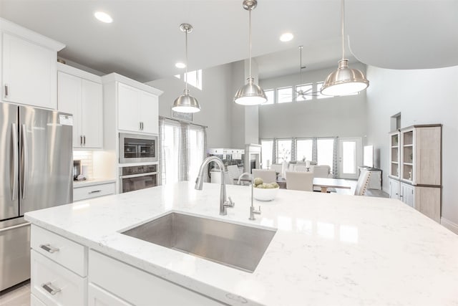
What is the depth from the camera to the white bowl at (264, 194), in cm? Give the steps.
Opposite edges: (253, 194), (277, 194)
Actual span across the view ≈ 18.5 cm
Apparent span = 277 - 253 = 24 px
Focal length ≈ 200 px
Depth = focal length · actual span / apparent span = 200 · 18.5 / 24 = 154.2 cm
